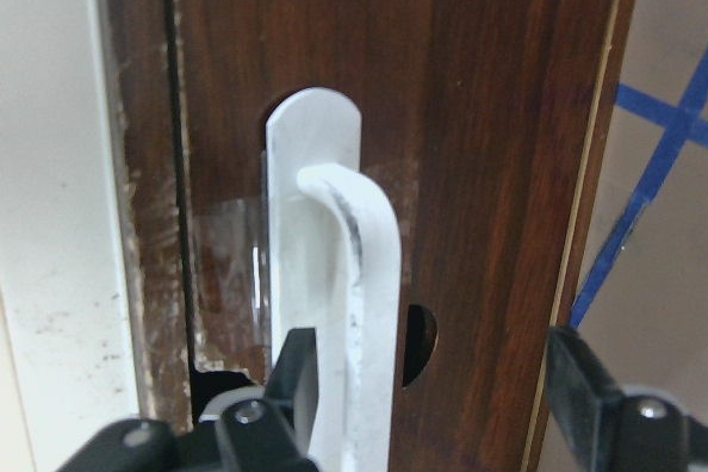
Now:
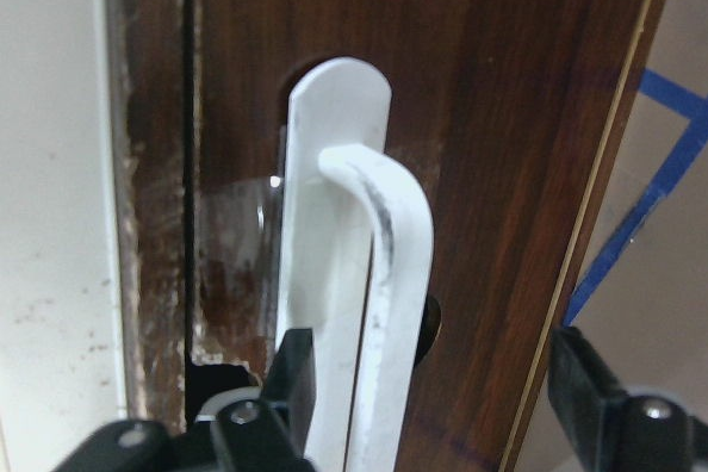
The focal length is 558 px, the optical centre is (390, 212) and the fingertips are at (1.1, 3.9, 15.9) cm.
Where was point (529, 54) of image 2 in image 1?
[497, 76]
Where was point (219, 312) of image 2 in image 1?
[217, 322]
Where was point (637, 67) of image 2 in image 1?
[610, 82]
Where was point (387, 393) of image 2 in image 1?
[371, 389]
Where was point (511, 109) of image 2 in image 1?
[485, 127]
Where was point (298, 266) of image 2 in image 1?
[287, 277]
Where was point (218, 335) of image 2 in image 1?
[218, 343]
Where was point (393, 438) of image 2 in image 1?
[383, 434]
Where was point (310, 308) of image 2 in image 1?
[302, 316]
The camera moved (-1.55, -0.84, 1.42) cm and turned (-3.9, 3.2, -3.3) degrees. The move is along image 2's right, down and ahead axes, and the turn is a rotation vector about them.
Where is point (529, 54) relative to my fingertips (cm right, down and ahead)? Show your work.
In image 1: (497, 76)
Lens distortion: small
Without the rotation = (497, 76) rotated by (3.9, -3.2, 3.3) degrees = (475, 42)
Shift in x = 475 − 529 = -54 px
Pixels from centre = 475 − 390 = 85 px
Depth = (focal length × move right − pixels from centre × move ahead) ÷ shift = (558 × (-1.55) − 85 × 1.42) ÷ (-54) = (-864.9 − 120.7) ÷ (-54) = -985.6 ÷ (-54) = 18.3 cm
Right of the camera = (x − centre x) × depth ÷ focal length = (529 − 390) × 18.3 ÷ 558 = 4.6 cm
Down from the camera = (y − centre y) × depth ÷ focal length = (54 − 212) × 18.3 ÷ 558 = -5.2 cm
From the fingertips = (right, down, depth) − fingertips = (4.6, -5.2, 18.3) − (1.1, 3.9, 15.9) = (3.5, -9.1, 2.4) cm
Between the fingers? no
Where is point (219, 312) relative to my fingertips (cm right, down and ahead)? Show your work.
In image 1: (217, 322)
Lens distortion: small
Without the rotation = (217, 322) rotated by (3.9, -3.2, 3.3) degrees = (179, 274)
Shift in x = 179 − 219 = -40 px
Pixels from centre = 179 − 390 = -211 px
Depth = (focal length × move right − pixels from centre × move ahead) ÷ shift = (558 × (-1.55) − (-211) × 1.42) ÷ (-40) = (-864.9 − (-299.62)) ÷ (-40) = -565.28 ÷ (-40) = 14.1 cm
Right of the camera = (x − centre x) × depth ÷ focal length = (219 − 390) × 14.1 ÷ 558 = -4.3 cm
Down from the camera = (y − centre y) × depth ÷ focal length = (312 − 212) × 14.1 ÷ 558 = 2.5 cm
From the fingertips = (right, down, depth) − fingertips = (-4.3, 2.5, 14.1) − (1.1, 3.9, 15.9) = (-5.4, -1.4, -1.8) cm
Between the fingers? no
